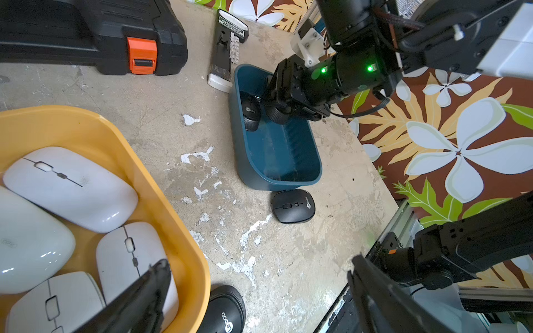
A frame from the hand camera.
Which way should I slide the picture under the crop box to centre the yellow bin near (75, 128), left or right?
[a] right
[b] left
[a] right
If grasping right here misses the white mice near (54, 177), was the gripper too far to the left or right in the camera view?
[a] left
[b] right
[b] right
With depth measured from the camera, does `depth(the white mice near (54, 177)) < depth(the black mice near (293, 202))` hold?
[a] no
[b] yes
[b] yes
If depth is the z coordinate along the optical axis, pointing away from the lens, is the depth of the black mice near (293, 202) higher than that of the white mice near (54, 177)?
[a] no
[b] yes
[b] yes
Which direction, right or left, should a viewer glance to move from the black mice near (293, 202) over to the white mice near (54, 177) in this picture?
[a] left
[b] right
[a] left
